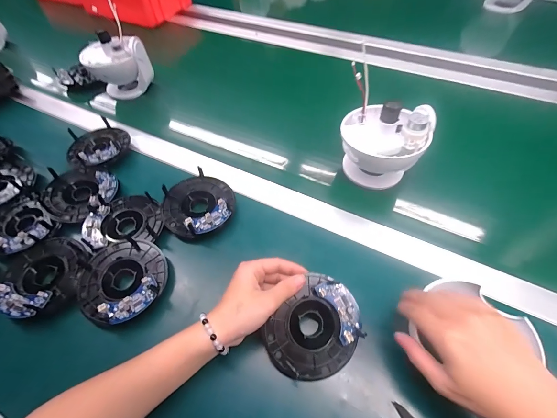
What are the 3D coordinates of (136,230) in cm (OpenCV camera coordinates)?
(-19.5, 3.0, 37.0)

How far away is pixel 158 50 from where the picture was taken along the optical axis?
780mm

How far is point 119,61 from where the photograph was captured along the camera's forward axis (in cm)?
52.4

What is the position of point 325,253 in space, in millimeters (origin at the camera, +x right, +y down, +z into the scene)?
(64, 60, 373)

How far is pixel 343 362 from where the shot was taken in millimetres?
282

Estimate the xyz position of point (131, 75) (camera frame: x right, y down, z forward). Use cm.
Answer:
(-29.6, -26.8, 55.4)

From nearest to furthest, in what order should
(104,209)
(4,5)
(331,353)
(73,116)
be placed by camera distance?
1. (331,353)
2. (104,209)
3. (73,116)
4. (4,5)

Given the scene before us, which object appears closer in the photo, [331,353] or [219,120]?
[331,353]

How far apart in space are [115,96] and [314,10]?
4.227 feet

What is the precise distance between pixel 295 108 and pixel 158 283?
3.051 ft

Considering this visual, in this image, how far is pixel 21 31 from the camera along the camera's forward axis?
2.471 feet

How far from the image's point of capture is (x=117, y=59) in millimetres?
522

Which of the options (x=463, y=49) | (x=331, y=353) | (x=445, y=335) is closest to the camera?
(x=445, y=335)

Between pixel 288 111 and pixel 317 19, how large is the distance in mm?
753

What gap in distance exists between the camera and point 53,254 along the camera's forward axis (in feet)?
1.132

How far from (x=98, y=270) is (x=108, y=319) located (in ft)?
0.228

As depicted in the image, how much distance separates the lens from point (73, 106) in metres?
0.600

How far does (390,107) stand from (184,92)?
72.6cm

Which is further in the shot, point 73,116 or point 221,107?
point 221,107

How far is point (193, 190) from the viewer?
40.0 cm

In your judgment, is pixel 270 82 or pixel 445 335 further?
pixel 270 82

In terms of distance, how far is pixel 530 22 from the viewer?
34.62 inches

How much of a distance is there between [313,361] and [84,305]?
0.269 metres
